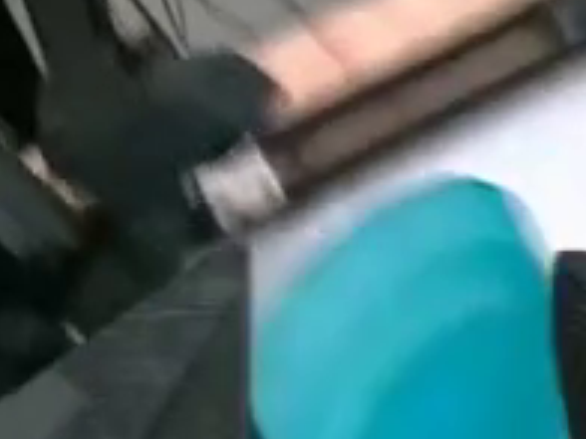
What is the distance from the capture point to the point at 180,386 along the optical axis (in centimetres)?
7.6

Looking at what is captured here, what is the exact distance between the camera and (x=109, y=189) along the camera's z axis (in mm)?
276

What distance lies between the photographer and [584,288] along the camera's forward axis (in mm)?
94

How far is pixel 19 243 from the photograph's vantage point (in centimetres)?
25.6

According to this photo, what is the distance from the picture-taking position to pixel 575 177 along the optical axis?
68.1 cm

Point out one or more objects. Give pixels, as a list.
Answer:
- bowl (414, 365)

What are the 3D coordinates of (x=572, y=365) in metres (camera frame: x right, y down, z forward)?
(0.028, 0.014, 0.097)

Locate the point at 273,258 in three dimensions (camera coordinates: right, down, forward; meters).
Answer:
(-0.013, 0.026, 0.698)

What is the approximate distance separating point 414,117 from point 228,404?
66.0 cm

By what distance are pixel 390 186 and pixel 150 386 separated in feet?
2.119

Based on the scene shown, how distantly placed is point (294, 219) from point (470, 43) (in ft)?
0.674

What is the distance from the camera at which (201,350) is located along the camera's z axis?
0.082m

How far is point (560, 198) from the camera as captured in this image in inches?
26.51

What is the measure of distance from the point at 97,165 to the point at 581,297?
0.660 feet

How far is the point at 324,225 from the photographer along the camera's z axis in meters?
0.708
